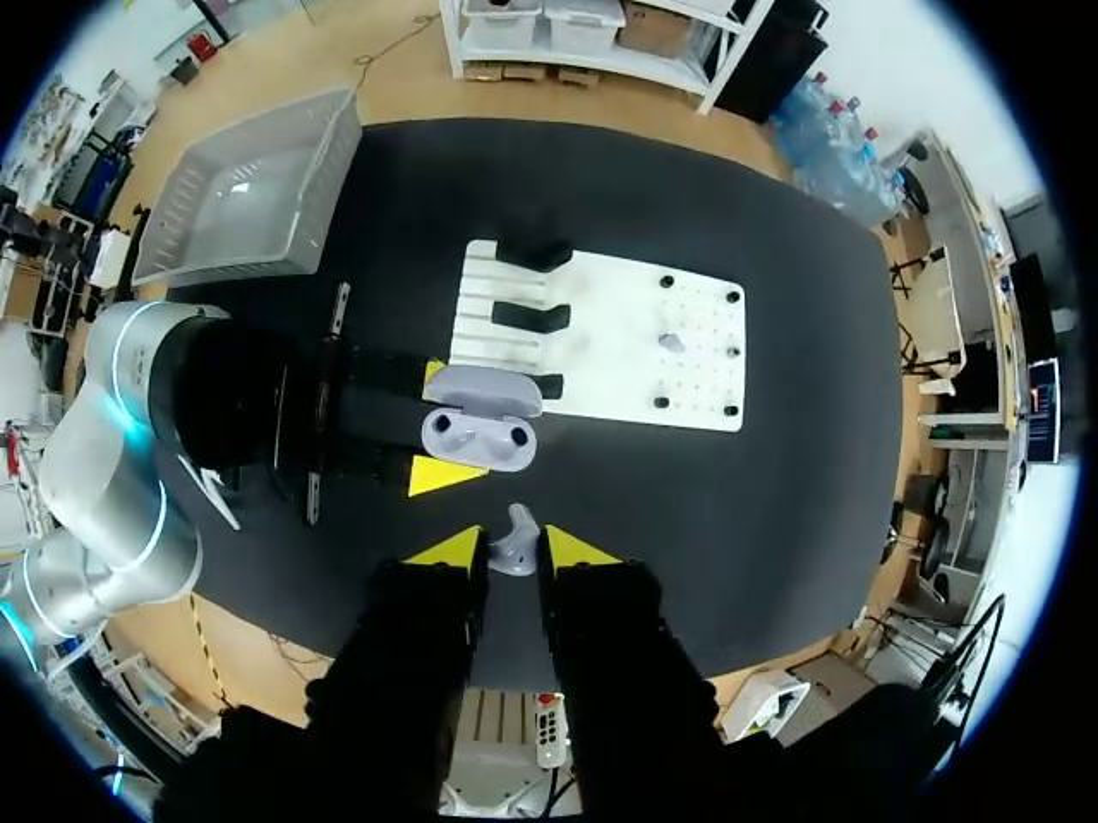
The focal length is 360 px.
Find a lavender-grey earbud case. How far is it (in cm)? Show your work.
Location: (479, 431)
Edge pixels: (474, 464), (486, 367)
Span in the image = sqrt((486 - 474)^2 + (464 - 367)^2) = 98 px
Physical span ≈ 4.1 cm
Distance = focal length * physical span / span in the image = 360 * 4.1 / 98 = 15.1 cm
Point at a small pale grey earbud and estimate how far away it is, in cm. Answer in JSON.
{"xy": [510, 554], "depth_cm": 10.4}
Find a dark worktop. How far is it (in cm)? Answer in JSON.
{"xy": [774, 448], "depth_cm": 33.1}
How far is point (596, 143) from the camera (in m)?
0.342
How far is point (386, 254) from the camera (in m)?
0.332
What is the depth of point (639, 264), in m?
0.330
